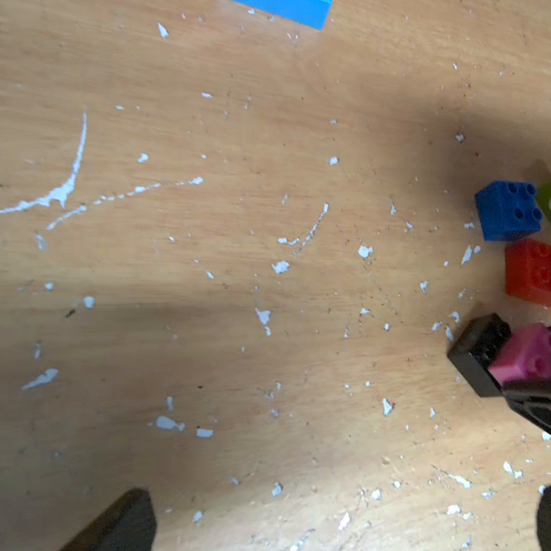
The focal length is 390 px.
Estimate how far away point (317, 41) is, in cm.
24.5
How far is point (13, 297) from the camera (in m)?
0.154
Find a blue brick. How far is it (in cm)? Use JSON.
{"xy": [504, 201], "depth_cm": 25.1}
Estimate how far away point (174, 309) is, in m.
0.176
